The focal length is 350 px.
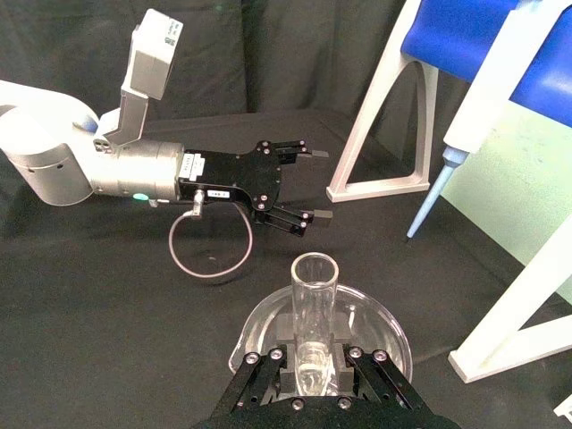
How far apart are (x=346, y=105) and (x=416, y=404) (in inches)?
30.01

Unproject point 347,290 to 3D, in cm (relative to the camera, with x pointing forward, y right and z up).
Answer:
(21.7, 3.8, -4.6)

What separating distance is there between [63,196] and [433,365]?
38.0 centimetres

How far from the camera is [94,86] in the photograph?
2.138ft

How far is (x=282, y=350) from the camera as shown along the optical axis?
14.9 centimetres

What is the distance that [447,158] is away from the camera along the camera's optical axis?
30.4cm

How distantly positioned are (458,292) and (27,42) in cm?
75.5

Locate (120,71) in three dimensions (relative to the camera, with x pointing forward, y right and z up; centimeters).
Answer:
(64.6, -30.5, 26.5)

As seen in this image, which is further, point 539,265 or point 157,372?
point 157,372

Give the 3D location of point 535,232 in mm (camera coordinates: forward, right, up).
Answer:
(709, 510, -36)

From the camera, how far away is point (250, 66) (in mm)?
710

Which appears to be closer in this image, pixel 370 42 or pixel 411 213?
pixel 411 213

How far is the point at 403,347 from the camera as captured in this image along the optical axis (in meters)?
0.184

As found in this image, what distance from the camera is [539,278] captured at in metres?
0.248

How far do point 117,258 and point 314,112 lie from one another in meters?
0.538

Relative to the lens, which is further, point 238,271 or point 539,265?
point 238,271

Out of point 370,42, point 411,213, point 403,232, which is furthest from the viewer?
point 370,42

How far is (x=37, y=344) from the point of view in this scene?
0.314 metres

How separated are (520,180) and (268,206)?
63.6 centimetres

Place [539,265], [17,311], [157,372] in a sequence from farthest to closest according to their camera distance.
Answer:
[17,311]
[157,372]
[539,265]

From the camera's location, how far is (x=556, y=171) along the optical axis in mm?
650

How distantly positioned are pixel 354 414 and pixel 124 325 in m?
0.291

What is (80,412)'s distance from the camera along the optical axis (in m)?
0.272
